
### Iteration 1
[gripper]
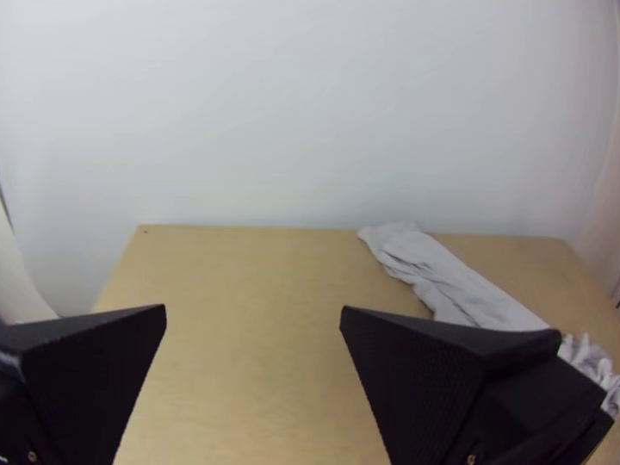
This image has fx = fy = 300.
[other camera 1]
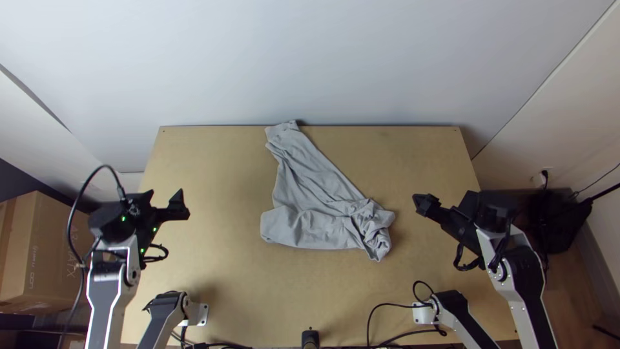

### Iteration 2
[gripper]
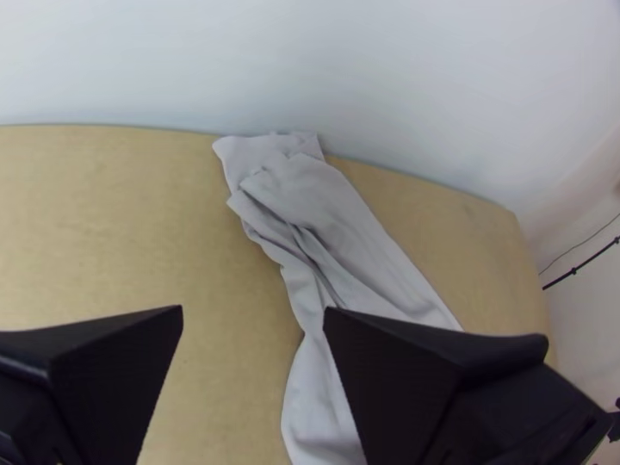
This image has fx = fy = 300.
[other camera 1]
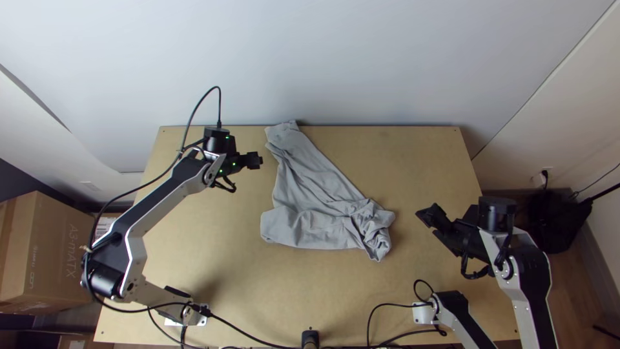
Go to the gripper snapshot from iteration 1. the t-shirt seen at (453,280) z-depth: 481 mm
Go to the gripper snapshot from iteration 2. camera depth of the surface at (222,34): 240 mm
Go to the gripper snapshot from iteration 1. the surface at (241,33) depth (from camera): 378 mm
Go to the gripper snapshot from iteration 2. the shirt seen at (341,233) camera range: 324 mm
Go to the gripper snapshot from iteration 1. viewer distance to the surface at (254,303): 406 mm
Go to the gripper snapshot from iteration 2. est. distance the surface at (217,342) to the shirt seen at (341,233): 173 mm
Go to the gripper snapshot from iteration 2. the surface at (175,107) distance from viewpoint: 304 mm
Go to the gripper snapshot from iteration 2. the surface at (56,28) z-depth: 155 mm
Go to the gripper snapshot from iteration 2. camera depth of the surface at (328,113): 374 mm
